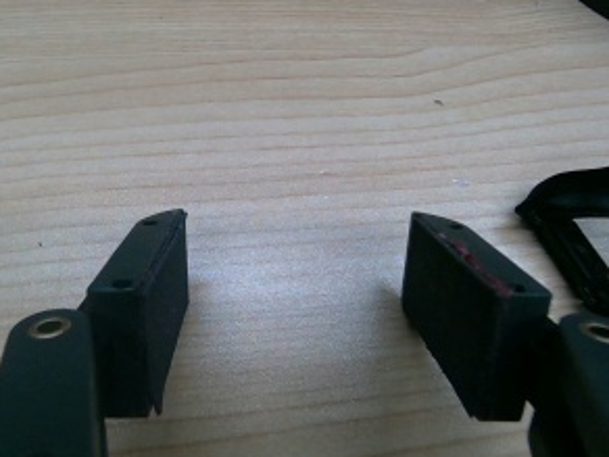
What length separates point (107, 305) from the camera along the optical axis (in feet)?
0.208

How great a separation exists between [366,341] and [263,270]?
0.029m

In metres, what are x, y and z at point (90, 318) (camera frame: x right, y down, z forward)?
(-0.031, 0.013, 0.064)

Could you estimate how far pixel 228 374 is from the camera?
0.099 meters

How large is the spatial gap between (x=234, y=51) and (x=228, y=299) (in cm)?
8.8

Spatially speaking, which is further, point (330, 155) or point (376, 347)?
point (330, 155)

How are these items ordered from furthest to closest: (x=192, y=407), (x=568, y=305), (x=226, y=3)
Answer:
1. (x=226, y=3)
2. (x=568, y=305)
3. (x=192, y=407)

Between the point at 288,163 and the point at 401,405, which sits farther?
the point at 288,163

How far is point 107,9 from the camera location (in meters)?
0.156

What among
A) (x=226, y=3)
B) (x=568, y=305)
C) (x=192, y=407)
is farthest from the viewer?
(x=226, y=3)

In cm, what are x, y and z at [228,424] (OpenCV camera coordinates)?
(-1.6, 4.1, 9.4)

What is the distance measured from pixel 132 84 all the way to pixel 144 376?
0.341 ft

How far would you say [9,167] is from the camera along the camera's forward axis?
119 mm

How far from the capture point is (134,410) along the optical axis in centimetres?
6.8

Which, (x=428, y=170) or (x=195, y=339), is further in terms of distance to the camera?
(x=428, y=170)

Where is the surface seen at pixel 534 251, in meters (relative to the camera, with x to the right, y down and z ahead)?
(0.059, 0.006, 0.123)

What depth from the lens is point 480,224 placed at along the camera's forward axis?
0.412 ft

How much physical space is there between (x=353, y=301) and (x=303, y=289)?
0.040 feet

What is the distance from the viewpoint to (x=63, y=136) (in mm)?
126

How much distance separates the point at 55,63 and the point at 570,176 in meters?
0.156

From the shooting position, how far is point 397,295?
4.45 inches

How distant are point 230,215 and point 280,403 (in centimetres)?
4.8

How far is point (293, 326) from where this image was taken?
106 millimetres
